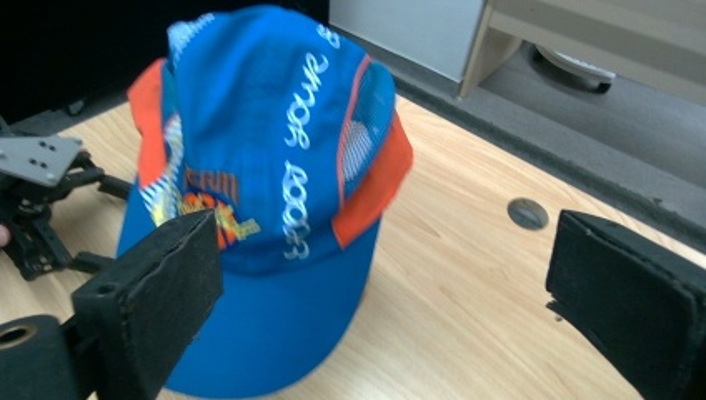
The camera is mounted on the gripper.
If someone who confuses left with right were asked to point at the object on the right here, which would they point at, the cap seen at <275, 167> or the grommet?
the cap
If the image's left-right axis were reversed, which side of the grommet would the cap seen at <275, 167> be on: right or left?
right
